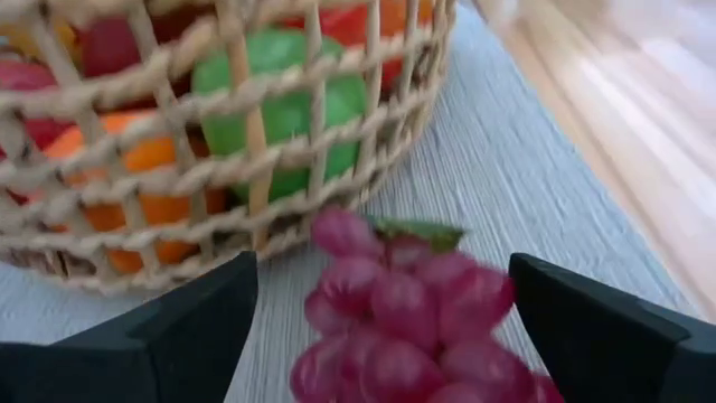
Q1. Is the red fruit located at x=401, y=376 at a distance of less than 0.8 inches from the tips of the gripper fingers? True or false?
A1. False

